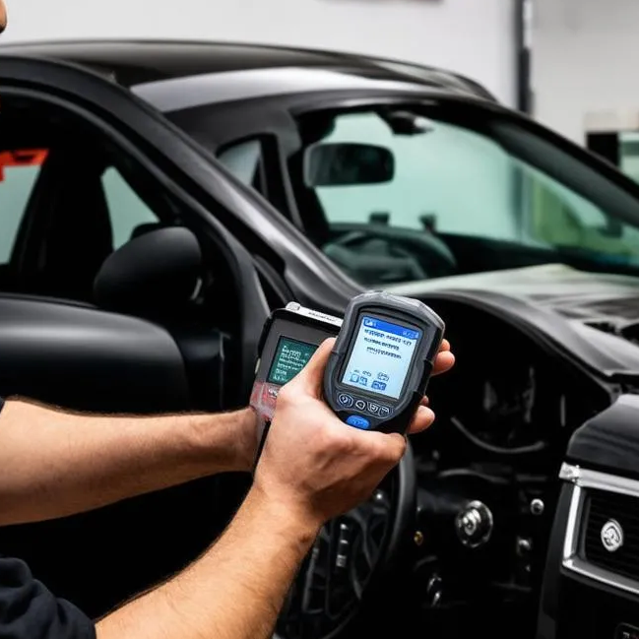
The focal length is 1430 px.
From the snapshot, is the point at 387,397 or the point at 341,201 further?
the point at 341,201

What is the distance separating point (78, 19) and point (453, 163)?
418 cm

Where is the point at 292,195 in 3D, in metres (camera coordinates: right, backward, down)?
(-0.05, -2.70, -0.23)

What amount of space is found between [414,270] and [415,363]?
5.08 ft

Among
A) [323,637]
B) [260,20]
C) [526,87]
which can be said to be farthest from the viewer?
[526,87]

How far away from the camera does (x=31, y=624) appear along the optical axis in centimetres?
112

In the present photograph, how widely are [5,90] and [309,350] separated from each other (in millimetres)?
1434

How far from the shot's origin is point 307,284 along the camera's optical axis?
7.89ft

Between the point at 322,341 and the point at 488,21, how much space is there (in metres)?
8.07

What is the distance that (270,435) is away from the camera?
52.4 inches

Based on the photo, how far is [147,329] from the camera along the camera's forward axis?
2.48 meters

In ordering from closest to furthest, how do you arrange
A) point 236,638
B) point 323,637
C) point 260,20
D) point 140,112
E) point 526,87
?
point 236,638, point 323,637, point 140,112, point 260,20, point 526,87

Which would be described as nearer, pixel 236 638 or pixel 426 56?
pixel 236 638

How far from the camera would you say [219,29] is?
7.81 m

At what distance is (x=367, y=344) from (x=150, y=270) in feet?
3.31

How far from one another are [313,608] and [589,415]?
0.54m

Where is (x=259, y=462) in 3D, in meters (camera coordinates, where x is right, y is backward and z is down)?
(-0.06, -1.34, 0.13)

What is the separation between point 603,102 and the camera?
32.9ft

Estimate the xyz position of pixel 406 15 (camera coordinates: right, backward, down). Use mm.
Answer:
(537, -8859, -1886)

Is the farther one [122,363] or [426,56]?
[426,56]

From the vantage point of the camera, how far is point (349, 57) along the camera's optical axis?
10.6ft

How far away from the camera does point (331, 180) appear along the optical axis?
9.55 feet

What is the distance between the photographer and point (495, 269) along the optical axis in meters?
2.98
